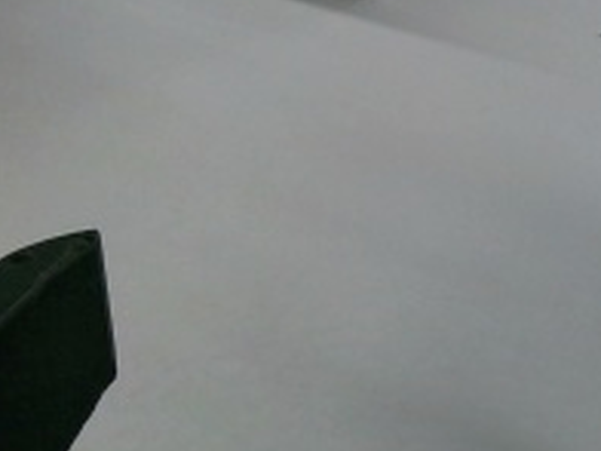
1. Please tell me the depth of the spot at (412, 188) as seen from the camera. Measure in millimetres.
179 mm
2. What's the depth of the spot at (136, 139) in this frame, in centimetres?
20.1 cm
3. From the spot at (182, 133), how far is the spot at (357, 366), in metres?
0.091 m
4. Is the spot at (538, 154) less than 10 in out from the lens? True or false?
true
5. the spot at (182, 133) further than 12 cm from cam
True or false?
true
